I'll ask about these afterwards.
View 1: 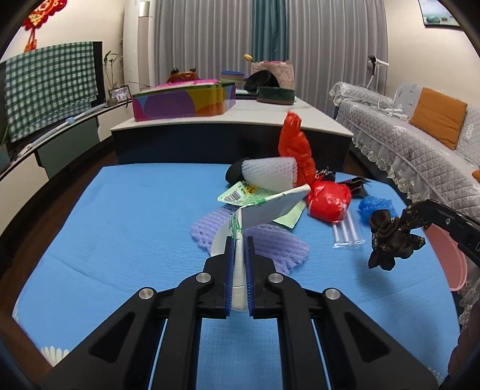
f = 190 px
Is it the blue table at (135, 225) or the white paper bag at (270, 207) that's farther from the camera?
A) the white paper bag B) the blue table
B

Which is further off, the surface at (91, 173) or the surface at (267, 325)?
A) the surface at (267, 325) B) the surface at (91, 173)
B

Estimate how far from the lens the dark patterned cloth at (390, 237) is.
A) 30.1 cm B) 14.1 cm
B

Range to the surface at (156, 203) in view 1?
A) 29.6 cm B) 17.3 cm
A

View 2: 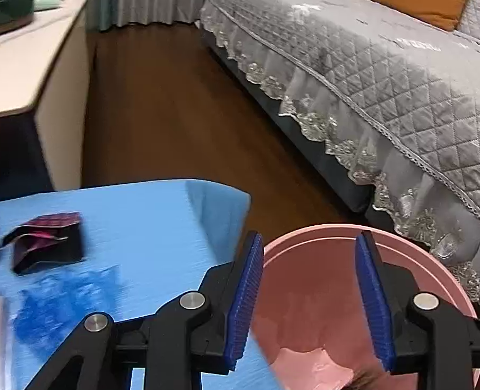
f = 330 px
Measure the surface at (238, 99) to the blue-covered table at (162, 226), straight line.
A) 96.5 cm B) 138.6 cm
A

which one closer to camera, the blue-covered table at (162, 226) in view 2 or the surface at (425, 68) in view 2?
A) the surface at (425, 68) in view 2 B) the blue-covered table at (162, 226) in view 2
B

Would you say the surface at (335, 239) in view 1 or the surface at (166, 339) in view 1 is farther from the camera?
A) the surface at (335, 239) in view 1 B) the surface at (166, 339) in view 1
A

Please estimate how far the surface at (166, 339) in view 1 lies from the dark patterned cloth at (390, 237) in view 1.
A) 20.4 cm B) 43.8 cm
A

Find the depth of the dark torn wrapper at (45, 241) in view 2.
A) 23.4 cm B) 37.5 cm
A

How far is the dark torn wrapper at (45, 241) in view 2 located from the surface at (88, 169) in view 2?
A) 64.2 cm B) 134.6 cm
A

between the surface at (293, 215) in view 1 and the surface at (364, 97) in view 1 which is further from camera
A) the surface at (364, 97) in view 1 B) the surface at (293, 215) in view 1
A

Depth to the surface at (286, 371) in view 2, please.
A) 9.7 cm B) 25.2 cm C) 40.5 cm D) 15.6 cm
C

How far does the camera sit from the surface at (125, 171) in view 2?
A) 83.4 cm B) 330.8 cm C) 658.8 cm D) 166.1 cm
A

